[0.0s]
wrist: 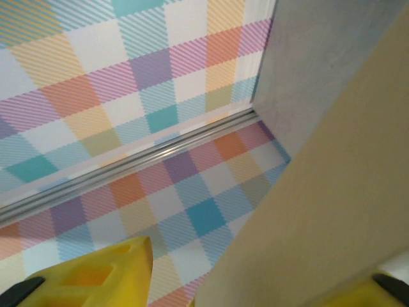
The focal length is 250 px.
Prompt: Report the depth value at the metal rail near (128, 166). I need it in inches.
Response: 29.8 inches.

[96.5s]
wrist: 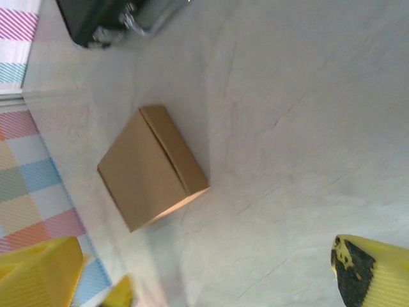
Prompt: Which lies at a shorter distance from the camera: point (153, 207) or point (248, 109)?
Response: Point (248, 109).

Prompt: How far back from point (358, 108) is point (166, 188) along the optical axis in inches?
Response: 5.2 inches.

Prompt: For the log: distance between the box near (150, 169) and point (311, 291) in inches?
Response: 10.2 inches.

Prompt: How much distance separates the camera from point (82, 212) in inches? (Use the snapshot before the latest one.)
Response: 28.1 inches.

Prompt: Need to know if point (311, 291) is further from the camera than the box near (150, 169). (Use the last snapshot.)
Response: No.

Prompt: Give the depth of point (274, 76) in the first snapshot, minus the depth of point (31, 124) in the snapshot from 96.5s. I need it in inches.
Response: -5.4 inches.

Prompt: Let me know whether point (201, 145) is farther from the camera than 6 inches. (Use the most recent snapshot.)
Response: Yes.

